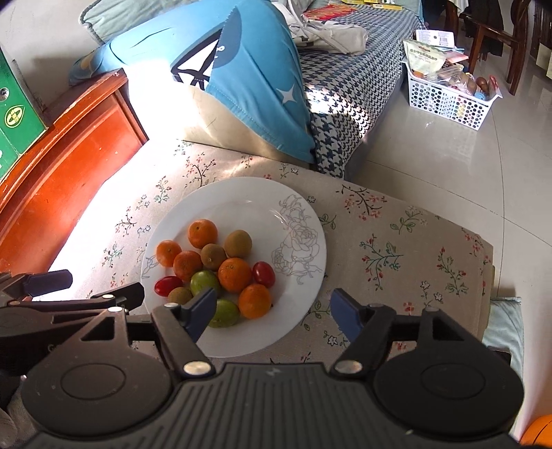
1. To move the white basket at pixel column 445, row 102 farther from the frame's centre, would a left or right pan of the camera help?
Left.
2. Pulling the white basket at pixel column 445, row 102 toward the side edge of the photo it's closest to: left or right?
Right.
